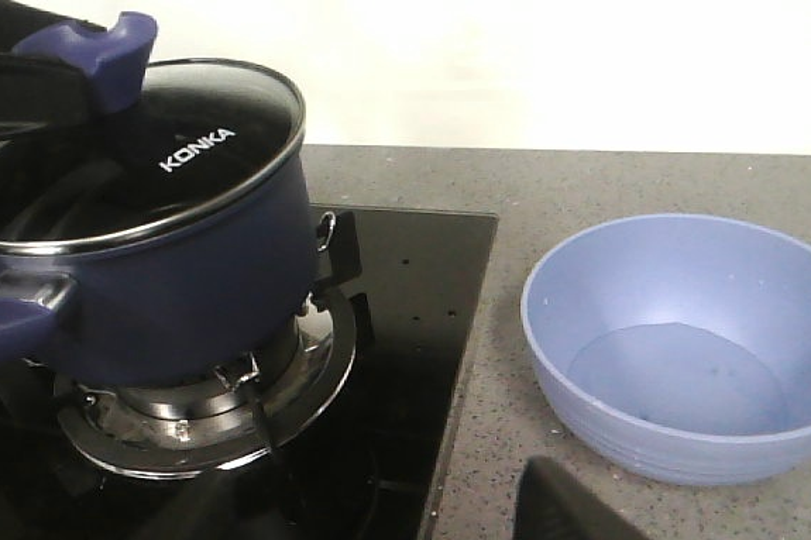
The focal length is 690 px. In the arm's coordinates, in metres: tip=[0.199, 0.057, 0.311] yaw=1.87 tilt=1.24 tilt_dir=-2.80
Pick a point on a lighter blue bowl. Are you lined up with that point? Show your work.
Lighter blue bowl: pixel (674, 324)
Spot straight below the gripper: below the image
Error right in the image ≈ 0.140 m
Error up in the image ≈ 0.212 m
Image right, in the arm's axes = (cos(yaw), sin(yaw)) = (cos(1.87), sin(1.87)) = (-0.295, 0.956)
Image up, in the arm's axes = (-sin(yaw), cos(yaw)) = (-0.956, -0.295)
Move = error right × image right + error up × image up = 0.140 × (-0.295, 0.956) + 0.212 × (-0.956, -0.295) = (-0.244, 0.071) m
Goal = tip + move = (0.199, 0.057) + (-0.244, 0.071) = (-0.045, 0.128) m
Distance to move = √((-0.244)² + 0.071²) = 0.254 m
Lined up (within 0.02 m)? 0.254 ≥ 0.02, so no
